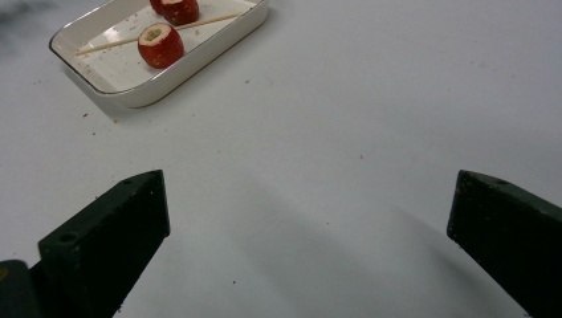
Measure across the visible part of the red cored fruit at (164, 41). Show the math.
Physical size ≈ 3.0 cm
Edges: (142, 57), (178, 33)
Apparent size = √((178 − 142)² + (57 − 33)²) = 43 px
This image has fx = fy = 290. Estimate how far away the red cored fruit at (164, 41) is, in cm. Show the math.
Distance from the camera = focal length × physical size / apparent size = 290 × 3.0 / 43 = 20.2 cm
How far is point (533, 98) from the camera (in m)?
0.135
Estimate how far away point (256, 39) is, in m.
0.212
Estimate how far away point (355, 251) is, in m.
0.110
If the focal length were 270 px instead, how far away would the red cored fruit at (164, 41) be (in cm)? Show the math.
Distance from the camera = focal length × physical size / apparent size = 270 × 3.0 / 43 = 18.8 cm
